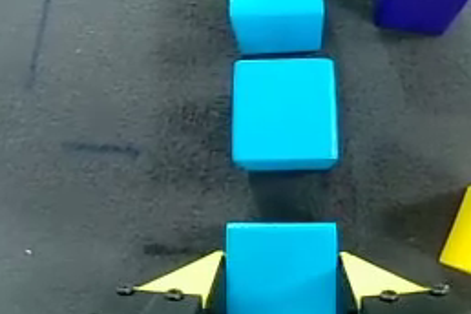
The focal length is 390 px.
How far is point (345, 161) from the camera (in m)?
0.136
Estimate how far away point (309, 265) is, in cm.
10.1
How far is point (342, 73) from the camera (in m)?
0.144
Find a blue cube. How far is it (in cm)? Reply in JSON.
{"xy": [285, 95], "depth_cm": 11.2}
